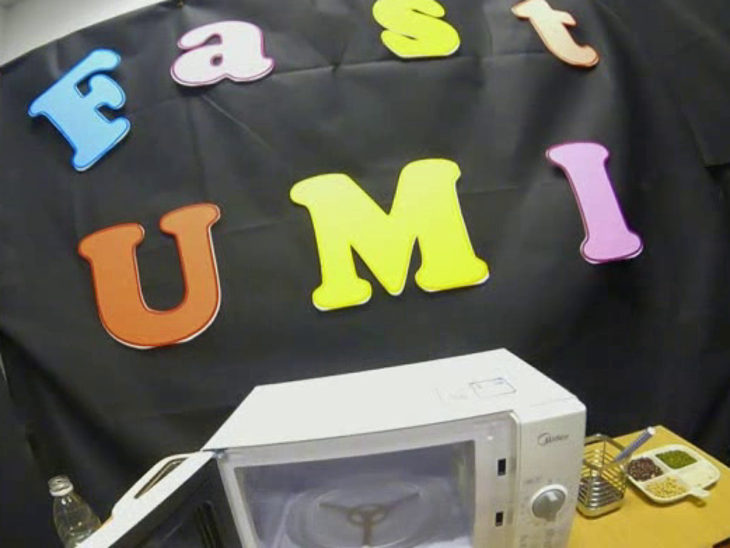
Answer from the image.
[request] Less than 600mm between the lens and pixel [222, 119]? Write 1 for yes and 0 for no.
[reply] 0
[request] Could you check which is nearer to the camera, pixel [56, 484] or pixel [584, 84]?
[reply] pixel [56, 484]
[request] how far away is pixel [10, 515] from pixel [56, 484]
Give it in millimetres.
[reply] 507mm
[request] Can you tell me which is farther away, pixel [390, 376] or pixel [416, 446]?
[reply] pixel [390, 376]
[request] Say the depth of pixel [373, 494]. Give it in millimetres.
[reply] 569mm
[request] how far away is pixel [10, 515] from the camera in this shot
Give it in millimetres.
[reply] 584mm
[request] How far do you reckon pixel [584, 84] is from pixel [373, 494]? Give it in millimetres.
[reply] 1057mm
